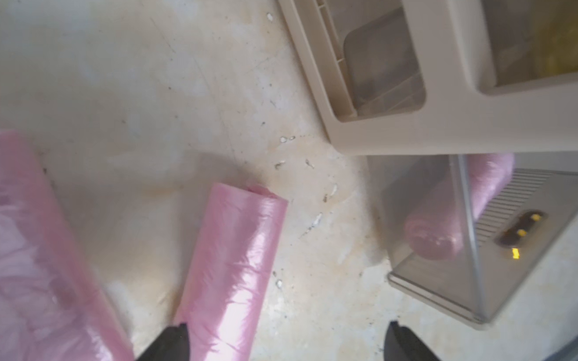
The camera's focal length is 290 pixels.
> Estimate the true distance between the surface at (98, 185) and the surface at (548, 337). (in mm) Number only.
505
> Say which is nearer to the lens: the surface at (279, 250) or the surface at (98, 185).
surface at (98, 185)
> Which one is less deep in the scene, the surface at (548, 337) or the surface at (197, 48)?
surface at (197, 48)
> distance camera the surface at (302, 282)
(in mm) Number only.
183
> Please tell me the depth of the surface at (108, 360) as seen from the camera. (in mm) Number only.
109
